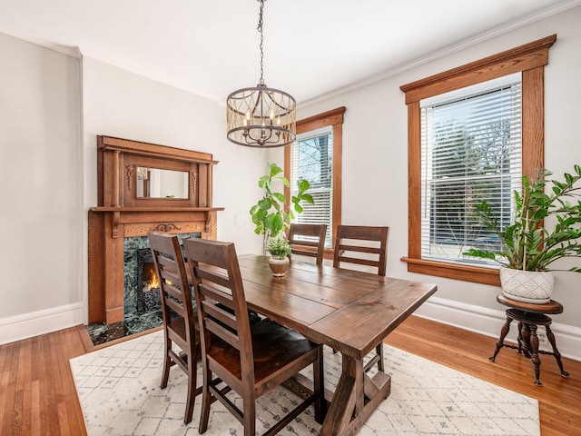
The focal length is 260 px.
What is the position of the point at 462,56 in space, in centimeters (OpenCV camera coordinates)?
(172, -161, 258)

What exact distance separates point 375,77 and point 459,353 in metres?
3.04

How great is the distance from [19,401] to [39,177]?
1.95 meters

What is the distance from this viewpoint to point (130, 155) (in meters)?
2.94

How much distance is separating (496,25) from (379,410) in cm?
325

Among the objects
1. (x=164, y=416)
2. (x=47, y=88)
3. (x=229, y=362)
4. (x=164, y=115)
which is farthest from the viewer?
(x=164, y=115)

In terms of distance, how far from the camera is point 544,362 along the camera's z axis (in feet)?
6.57

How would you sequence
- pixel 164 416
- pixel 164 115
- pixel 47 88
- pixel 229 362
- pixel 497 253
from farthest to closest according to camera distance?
pixel 164 115 > pixel 47 88 > pixel 497 253 > pixel 164 416 > pixel 229 362

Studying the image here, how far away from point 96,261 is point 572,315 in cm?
437

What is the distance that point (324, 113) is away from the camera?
3719 mm

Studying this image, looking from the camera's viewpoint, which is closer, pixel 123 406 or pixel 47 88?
pixel 123 406

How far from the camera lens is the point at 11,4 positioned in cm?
207

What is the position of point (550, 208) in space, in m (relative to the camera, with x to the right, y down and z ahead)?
(2.17, -0.08, 2.15)

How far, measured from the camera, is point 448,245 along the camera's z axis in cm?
271

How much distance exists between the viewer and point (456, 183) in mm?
2652

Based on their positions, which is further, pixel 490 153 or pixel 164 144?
pixel 164 144

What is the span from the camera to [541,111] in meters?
2.16

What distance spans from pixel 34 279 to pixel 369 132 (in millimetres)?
3941

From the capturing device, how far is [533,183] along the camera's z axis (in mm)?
2148

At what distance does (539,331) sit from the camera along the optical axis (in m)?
2.16

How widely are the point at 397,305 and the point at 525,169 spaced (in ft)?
6.45

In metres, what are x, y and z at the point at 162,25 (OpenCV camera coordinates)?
(-1.15, -1.72, 2.31)

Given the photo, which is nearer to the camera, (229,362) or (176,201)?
(229,362)
